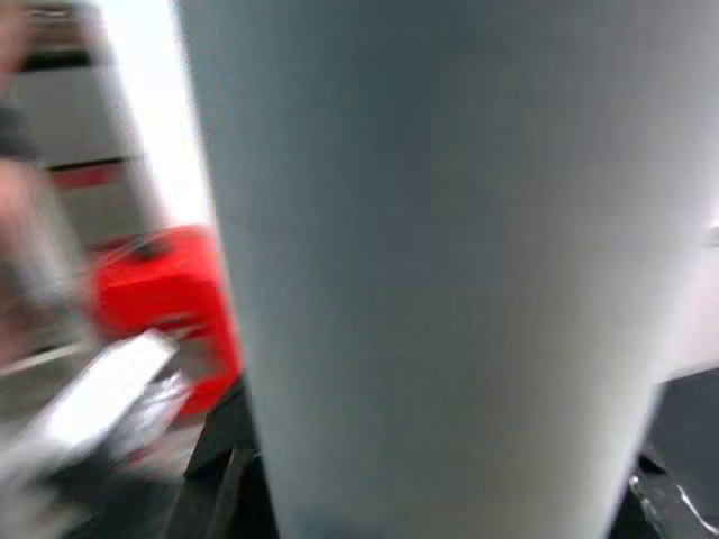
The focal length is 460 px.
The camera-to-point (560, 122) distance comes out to 41 millimeters.
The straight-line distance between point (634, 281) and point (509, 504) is 34 millimeters.
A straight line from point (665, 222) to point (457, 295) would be 22 millimeters long.
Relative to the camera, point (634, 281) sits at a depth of 47 millimeters.
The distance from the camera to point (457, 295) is 47 millimeters.
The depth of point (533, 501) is 60 millimeters.
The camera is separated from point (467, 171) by 42 millimeters.
